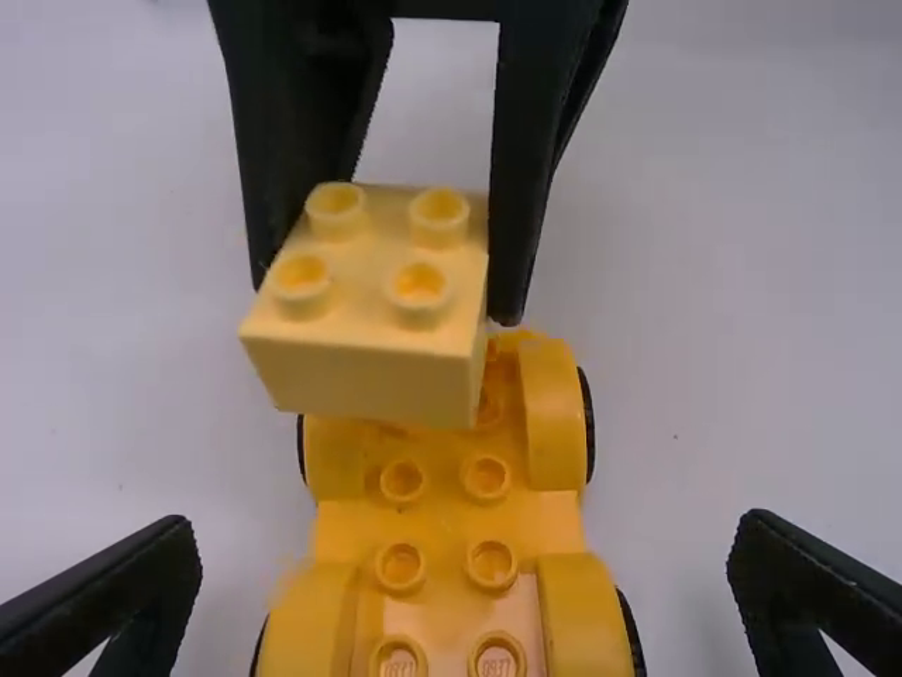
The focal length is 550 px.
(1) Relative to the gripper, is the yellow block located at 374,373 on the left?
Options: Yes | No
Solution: Yes
